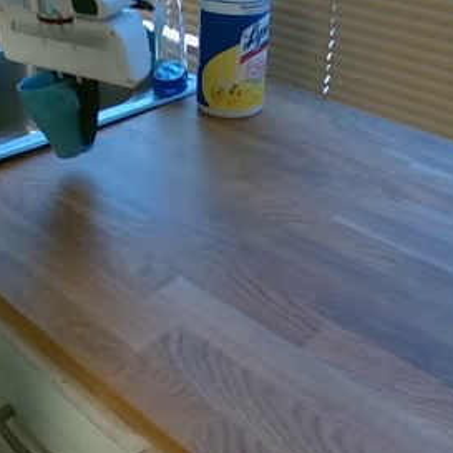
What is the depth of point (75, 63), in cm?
73.5
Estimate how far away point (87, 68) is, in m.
0.730
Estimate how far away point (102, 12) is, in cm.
65.7
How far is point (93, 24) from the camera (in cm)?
67.7
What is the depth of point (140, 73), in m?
0.704
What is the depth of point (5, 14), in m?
0.754
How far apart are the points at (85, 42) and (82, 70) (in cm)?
3.7
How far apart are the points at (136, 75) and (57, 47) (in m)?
0.107
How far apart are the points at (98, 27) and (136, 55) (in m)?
0.049
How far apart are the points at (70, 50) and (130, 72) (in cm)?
8.2
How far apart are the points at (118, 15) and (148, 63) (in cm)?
6.3
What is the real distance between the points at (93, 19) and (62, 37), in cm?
6.7
